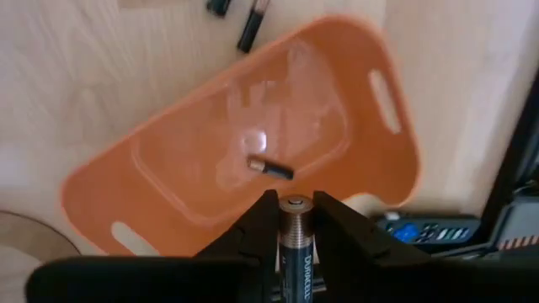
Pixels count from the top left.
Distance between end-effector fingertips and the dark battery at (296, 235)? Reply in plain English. From the fingertips, the distance to the dark battery at (296, 235) comes to 1.9 cm.
